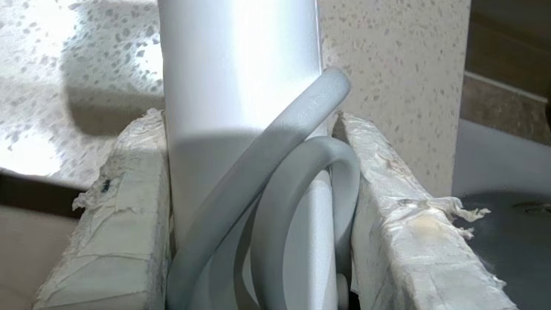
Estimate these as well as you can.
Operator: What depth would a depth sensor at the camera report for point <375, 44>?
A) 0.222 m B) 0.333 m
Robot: B
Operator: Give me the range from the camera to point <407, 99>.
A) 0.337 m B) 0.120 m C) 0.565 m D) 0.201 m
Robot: A
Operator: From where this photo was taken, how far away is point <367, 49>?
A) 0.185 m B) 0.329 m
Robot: B
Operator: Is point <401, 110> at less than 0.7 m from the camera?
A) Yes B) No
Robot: A
